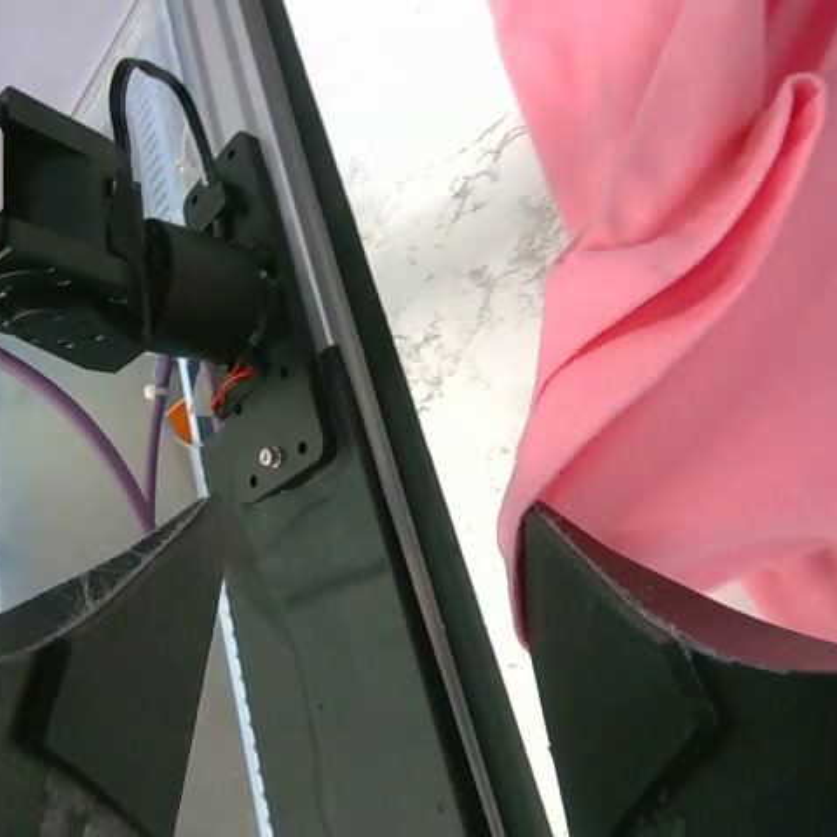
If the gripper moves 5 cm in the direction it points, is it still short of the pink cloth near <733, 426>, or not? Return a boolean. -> False
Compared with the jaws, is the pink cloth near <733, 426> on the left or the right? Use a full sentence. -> Aligning the TCP with the pink cloth near <733, 426> requires a shift to the right.
